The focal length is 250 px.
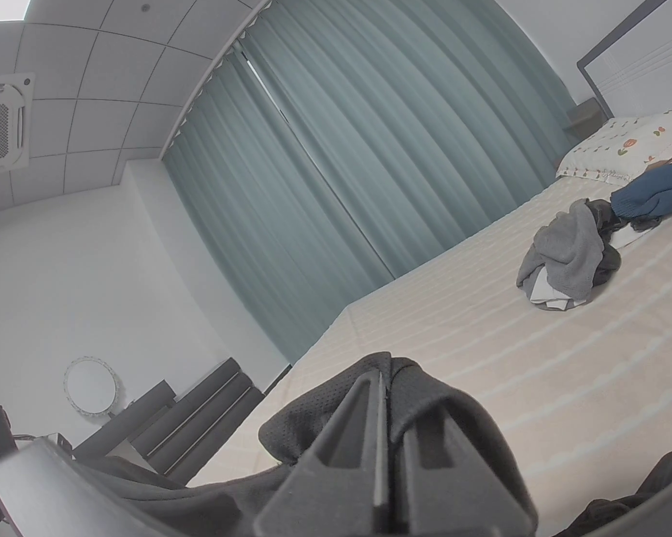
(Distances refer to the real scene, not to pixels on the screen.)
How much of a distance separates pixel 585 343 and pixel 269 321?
2599 mm

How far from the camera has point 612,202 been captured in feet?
1.045

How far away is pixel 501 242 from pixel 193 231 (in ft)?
9.382

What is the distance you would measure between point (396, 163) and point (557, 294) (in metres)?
1.391

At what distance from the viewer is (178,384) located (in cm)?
213.6

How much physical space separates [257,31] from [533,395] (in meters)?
2.772

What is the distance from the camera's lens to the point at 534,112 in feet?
3.362

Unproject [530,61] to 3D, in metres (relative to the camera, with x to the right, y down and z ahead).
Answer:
(1.135, -1.255, 0.909)

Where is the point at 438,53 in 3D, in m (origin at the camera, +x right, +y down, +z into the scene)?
(0.596, -1.351, 1.141)

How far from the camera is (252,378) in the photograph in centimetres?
239.0

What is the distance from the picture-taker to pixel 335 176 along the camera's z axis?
174.5 cm

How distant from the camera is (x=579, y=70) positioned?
2.155ft

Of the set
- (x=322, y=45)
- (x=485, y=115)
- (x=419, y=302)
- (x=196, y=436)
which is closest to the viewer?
(x=419, y=302)

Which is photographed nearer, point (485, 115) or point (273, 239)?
point (485, 115)

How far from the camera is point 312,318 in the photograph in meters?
2.314

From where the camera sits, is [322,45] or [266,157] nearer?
[322,45]

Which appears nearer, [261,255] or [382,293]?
[382,293]

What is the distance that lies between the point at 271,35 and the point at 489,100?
1810mm

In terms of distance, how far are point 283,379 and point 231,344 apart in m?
1.505

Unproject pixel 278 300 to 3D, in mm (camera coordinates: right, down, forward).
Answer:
(-553, 307, 2423)

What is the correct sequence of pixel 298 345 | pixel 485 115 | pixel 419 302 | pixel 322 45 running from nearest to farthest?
pixel 419 302 → pixel 485 115 → pixel 322 45 → pixel 298 345

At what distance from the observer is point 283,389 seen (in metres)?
1.013

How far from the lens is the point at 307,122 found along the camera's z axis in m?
1.695
